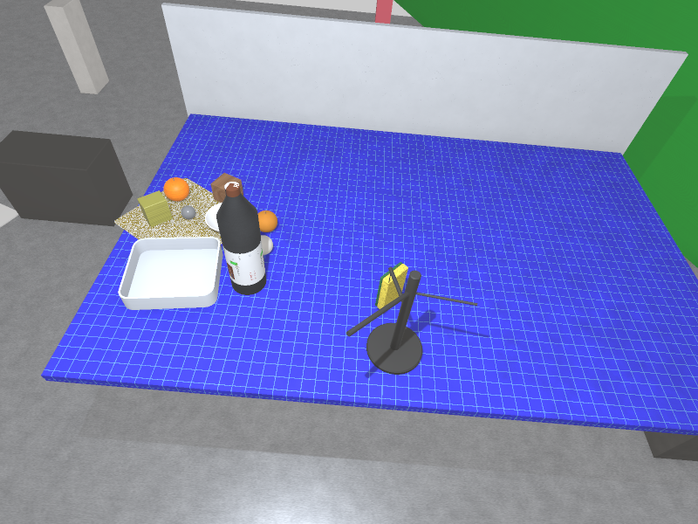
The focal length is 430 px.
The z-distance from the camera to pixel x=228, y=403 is 71.8 in.
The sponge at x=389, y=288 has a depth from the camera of 38.4 in.
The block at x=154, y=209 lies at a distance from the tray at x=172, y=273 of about 8.0 in.
